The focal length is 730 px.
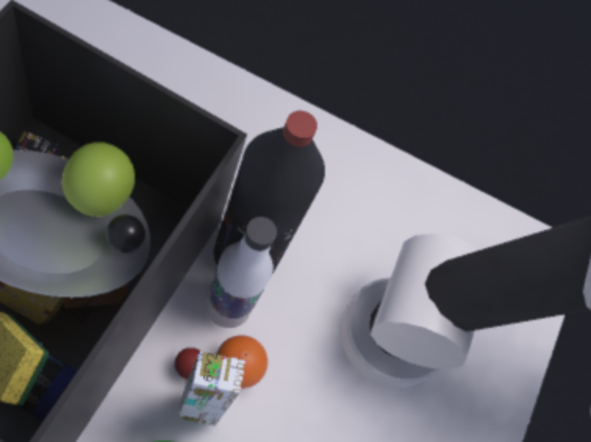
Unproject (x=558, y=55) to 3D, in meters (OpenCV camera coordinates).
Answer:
(0.777, -0.488, 2.315)

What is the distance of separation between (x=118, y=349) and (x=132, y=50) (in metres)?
0.505

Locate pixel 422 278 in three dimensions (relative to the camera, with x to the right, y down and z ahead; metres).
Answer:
(0.137, 0.063, 0.808)

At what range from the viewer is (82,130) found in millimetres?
942

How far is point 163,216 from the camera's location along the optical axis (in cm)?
96.0

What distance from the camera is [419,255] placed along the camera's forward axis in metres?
0.830

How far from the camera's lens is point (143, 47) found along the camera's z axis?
1.072 meters

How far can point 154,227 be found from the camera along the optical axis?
0.950 metres

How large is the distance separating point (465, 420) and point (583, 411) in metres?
1.033

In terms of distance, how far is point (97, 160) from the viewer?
0.776 meters

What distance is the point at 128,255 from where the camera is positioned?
79.3 cm

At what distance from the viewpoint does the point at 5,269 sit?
0.700 m

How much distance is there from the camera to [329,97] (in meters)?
2.062

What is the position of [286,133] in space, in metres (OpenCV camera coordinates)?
(-0.009, -0.082, 0.695)
